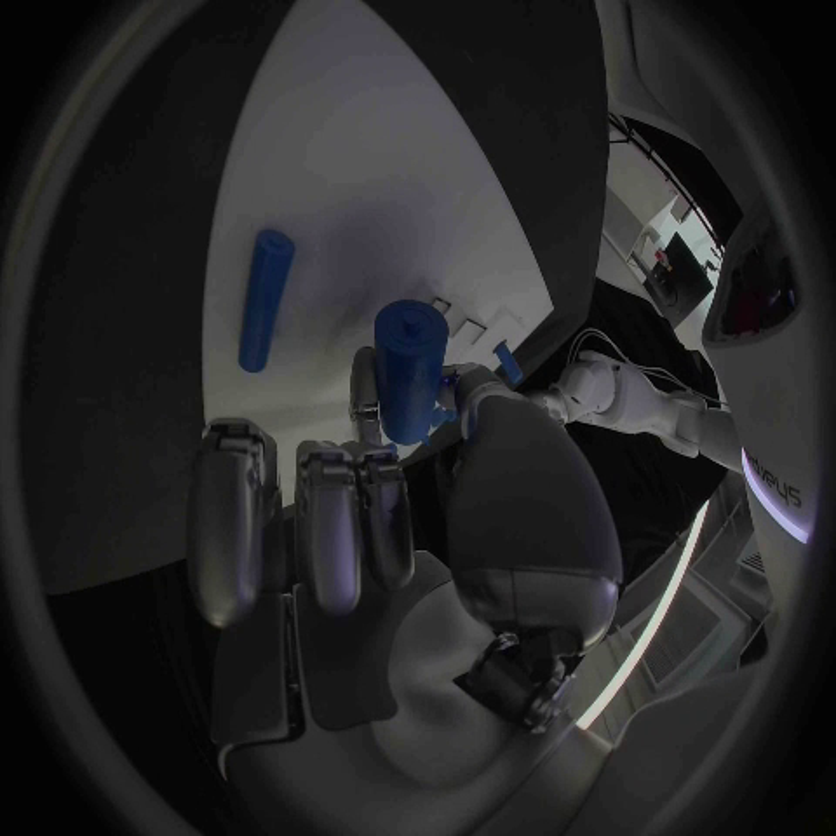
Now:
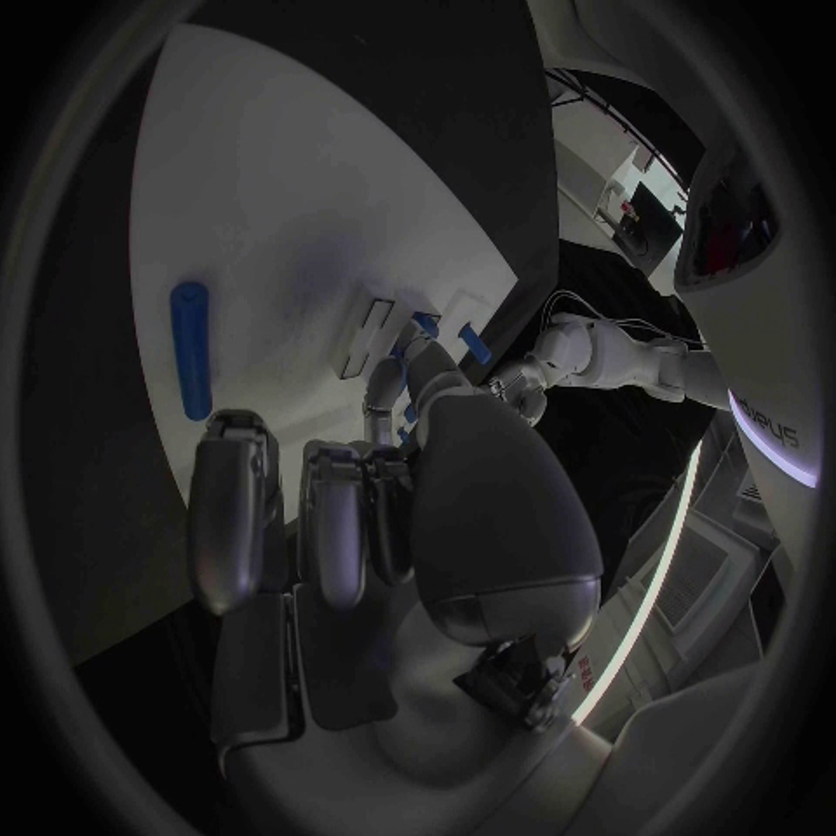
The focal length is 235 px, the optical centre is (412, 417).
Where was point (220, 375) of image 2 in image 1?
[279, 334]
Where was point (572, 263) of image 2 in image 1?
[602, 303]
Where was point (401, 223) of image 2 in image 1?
[468, 233]
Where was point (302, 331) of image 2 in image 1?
[363, 312]
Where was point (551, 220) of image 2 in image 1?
[591, 253]
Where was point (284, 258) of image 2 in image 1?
[365, 237]
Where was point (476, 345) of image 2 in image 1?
[509, 363]
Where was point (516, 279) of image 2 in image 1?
[552, 308]
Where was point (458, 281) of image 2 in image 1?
[504, 299]
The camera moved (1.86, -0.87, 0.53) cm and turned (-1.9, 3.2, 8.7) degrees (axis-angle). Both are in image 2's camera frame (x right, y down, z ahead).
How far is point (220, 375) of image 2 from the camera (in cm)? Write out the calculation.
Same point in image 1: (279, 334)
Lens distortion: too large to triangulate
Depth by eye ≈ 9.2 cm
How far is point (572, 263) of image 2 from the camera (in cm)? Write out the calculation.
Same point in image 1: (602, 303)
Lens distortion: too large to triangulate
Depth by eye ≈ 99.8 cm
